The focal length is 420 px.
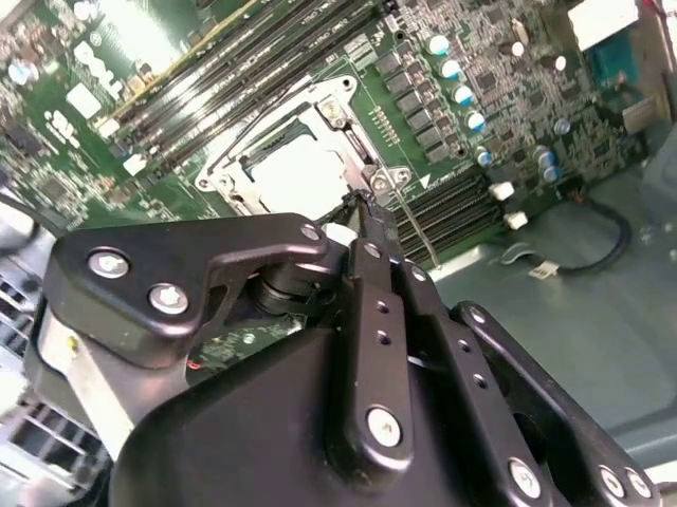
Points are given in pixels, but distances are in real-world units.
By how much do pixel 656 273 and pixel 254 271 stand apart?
16.6 centimetres

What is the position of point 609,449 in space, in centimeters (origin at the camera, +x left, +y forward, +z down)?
(-5.9, 8.9, 4.3)

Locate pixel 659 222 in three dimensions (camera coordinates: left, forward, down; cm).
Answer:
(-14.0, 18.0, -1.2)

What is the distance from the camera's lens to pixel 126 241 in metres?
0.081

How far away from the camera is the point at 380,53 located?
198mm

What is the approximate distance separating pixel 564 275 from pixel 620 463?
0.424 feet

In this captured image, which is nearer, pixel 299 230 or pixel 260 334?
pixel 299 230

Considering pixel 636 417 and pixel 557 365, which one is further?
pixel 557 365

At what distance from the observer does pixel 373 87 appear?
0.206 m

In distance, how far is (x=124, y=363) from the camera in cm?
7.2

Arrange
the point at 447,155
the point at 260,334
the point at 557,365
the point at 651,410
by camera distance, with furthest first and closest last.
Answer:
1. the point at 260,334
2. the point at 447,155
3. the point at 557,365
4. the point at 651,410

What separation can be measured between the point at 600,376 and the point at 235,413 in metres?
0.150

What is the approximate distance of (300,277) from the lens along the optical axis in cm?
11.4

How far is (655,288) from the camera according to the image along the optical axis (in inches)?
6.61

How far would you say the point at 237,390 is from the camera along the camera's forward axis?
0.223ft

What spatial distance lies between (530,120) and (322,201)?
0.380 feet

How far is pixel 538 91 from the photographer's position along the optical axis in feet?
0.677

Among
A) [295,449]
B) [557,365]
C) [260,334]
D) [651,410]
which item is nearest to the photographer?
[295,449]

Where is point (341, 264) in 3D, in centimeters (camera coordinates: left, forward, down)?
(-0.1, 12.0, 0.4)

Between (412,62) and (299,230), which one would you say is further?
(412,62)

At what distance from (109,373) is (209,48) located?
17.3 centimetres

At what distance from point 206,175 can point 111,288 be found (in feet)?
0.558

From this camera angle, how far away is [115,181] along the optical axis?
0.765 ft
